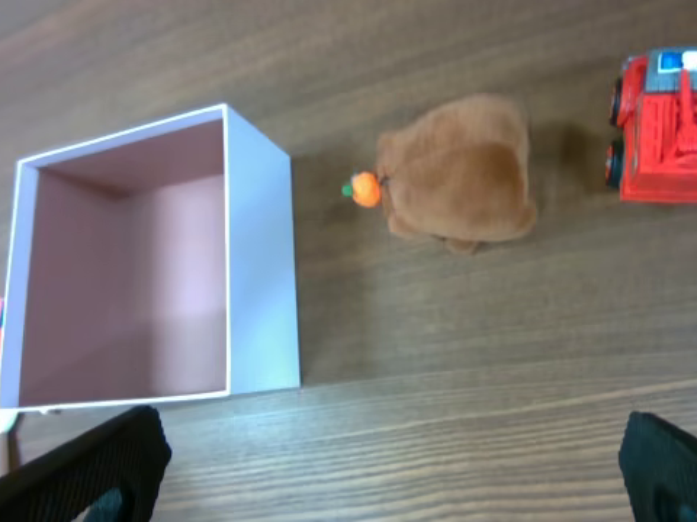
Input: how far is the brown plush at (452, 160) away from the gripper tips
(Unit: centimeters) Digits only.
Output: 19.5
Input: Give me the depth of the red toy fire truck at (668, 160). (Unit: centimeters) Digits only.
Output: 25.2
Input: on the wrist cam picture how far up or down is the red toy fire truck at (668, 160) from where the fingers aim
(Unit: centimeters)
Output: up 1.5
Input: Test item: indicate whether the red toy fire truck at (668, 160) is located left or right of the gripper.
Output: right
